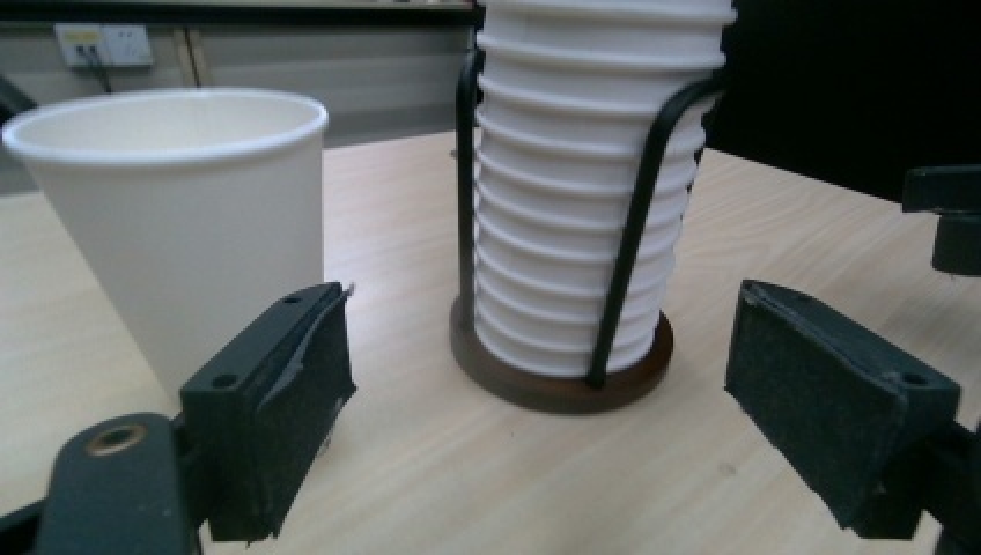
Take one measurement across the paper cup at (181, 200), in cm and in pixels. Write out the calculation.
Physical size ≈ 8.8 cm
Edge pixels: (88, 262), (322, 109)
Size in pixels = √((322 - 88)² + (262 - 109)²) = 280 px
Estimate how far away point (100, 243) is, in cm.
14.5
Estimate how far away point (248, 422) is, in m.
0.06
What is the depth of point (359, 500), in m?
0.17
